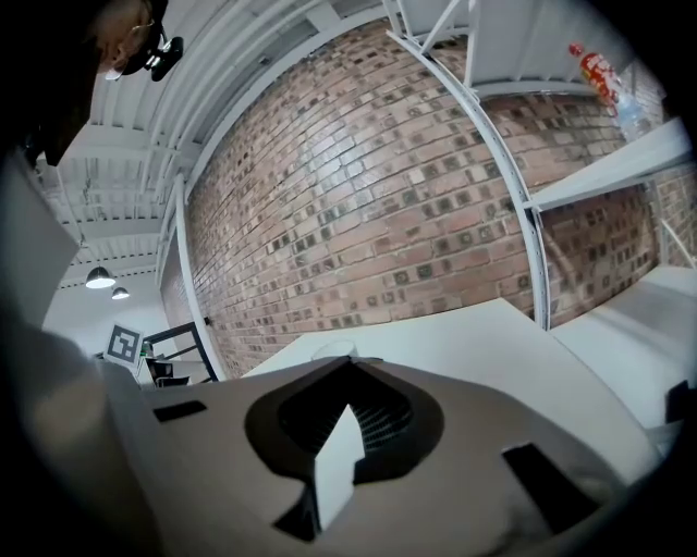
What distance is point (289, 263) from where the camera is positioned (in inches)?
29.05

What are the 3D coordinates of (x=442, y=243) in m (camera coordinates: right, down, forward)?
(0.289, -0.100, 0.466)

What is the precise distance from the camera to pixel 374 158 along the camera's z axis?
0.508 m

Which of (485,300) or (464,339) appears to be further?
(485,300)

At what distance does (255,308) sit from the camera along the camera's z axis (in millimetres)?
915

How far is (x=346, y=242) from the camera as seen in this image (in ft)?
1.969

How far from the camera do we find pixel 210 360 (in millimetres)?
1386

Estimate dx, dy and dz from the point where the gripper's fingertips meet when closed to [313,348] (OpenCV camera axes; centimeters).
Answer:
(-12.4, 21.2, 45.0)

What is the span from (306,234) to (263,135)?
2.360ft

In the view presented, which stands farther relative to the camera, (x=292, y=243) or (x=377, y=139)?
(x=292, y=243)

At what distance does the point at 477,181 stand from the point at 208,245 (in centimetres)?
175.2

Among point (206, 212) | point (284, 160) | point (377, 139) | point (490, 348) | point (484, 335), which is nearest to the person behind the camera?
point (490, 348)

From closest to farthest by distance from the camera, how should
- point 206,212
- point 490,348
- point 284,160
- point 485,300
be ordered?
point 490,348 < point 485,300 < point 284,160 < point 206,212

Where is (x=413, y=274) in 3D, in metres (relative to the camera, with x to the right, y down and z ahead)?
(0.209, -0.002, 0.519)

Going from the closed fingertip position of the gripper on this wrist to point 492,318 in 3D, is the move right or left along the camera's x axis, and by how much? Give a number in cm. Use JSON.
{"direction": "right", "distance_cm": 37.2}

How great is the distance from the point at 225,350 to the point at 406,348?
1.706 m

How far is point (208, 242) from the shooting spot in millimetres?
1126

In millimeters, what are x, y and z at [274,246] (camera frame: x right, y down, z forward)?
(-366, -143, 763)

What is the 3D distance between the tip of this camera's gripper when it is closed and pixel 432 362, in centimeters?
28.0

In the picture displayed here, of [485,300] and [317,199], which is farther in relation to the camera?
[317,199]

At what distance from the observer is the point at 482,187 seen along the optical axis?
38.4 centimetres

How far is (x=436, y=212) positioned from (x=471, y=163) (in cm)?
20.2

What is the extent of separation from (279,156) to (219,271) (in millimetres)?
952

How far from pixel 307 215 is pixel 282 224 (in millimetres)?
153

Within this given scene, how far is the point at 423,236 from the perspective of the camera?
1.600 feet

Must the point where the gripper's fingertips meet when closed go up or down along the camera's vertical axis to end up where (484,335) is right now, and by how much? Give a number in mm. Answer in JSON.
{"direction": "down", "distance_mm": 80}

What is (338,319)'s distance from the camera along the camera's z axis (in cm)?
66.7
